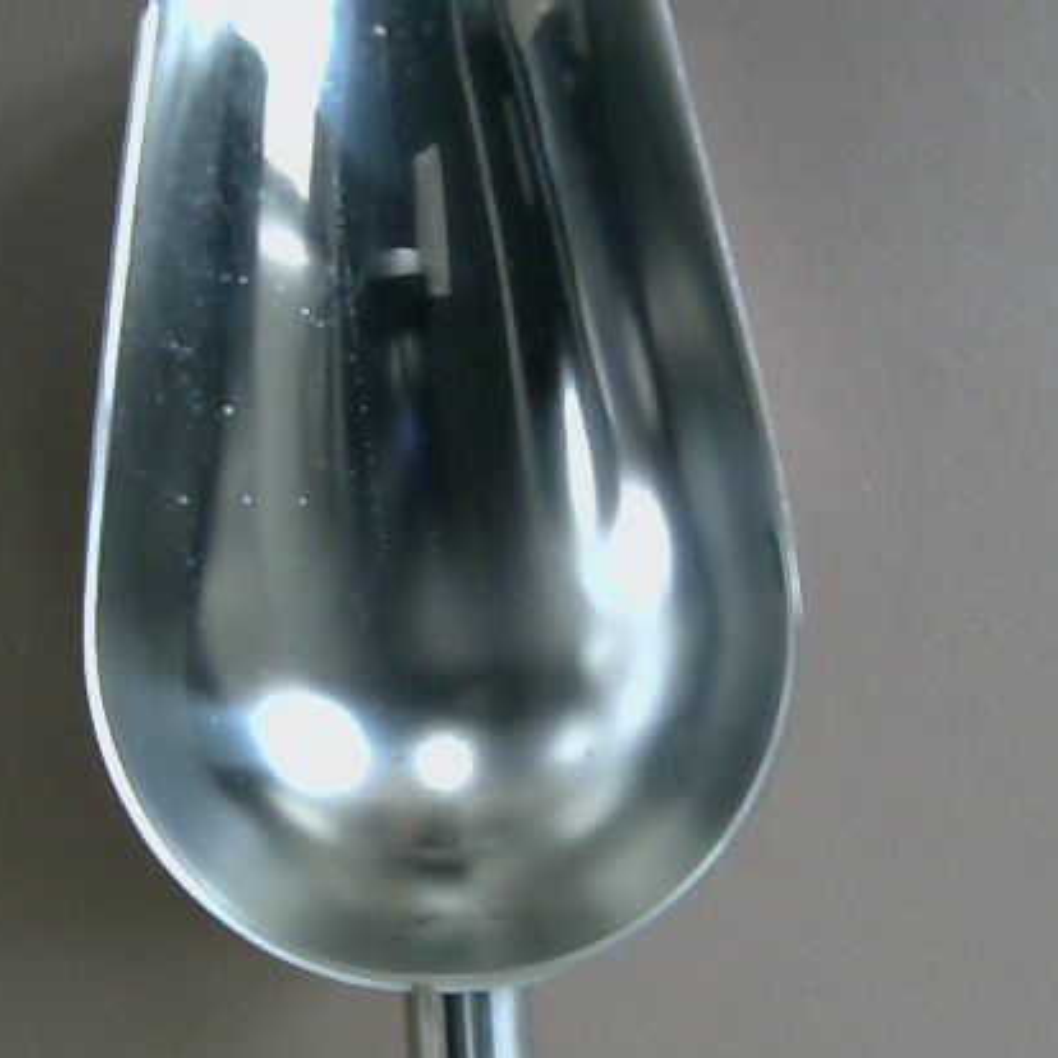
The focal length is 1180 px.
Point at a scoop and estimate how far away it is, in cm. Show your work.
Location: (440, 563)
Edge pixels: (88, 613), (796, 613)
Size in the image = 796 - 88 = 708 px
Real size: about 9.4 cm
Depth = focal length * real size / size in the image = 1180 * 9.4 / 708 = 15.7 cm
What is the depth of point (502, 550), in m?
0.159
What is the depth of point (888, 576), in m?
0.199
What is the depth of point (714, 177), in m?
0.186
